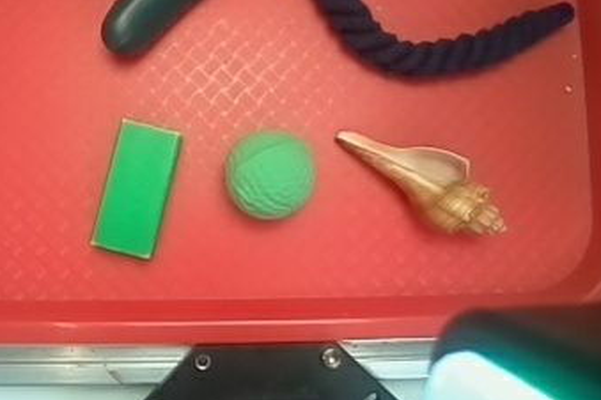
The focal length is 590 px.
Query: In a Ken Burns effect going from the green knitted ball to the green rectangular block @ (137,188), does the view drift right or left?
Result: Left
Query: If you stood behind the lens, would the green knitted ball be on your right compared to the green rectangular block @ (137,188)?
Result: Yes
